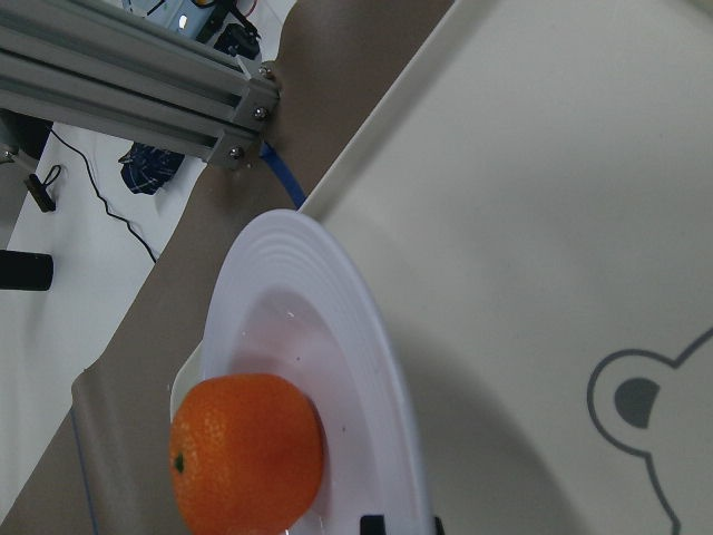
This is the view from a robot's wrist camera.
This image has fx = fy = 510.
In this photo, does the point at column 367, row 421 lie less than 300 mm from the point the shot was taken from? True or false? true
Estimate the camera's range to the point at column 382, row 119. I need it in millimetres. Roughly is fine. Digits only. 260
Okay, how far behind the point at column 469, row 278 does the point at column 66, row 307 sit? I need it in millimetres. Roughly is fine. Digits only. 682
